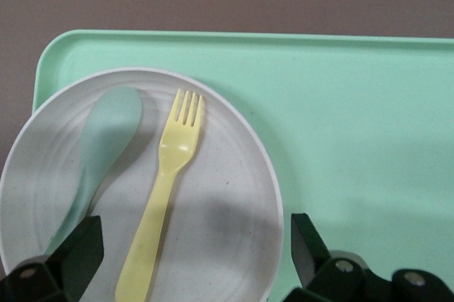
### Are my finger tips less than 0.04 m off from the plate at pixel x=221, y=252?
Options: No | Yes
No

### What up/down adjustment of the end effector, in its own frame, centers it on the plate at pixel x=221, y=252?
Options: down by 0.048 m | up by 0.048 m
down by 0.048 m

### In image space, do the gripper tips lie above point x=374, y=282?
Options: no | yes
yes

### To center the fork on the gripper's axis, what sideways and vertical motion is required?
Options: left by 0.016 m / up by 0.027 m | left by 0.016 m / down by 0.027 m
left by 0.016 m / up by 0.027 m

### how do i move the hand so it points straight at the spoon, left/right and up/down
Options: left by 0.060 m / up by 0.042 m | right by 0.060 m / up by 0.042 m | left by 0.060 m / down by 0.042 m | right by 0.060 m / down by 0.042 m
left by 0.060 m / up by 0.042 m

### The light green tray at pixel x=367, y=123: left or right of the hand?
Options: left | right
right

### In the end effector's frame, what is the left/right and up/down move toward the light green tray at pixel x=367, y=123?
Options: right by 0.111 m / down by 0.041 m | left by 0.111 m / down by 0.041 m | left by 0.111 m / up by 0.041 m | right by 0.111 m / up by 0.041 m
right by 0.111 m / up by 0.041 m

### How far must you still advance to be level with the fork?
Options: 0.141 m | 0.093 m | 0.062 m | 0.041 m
0.062 m

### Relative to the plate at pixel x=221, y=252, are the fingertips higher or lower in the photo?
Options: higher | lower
higher

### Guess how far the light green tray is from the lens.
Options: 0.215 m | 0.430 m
0.215 m

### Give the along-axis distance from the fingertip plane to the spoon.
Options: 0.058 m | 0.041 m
0.058 m

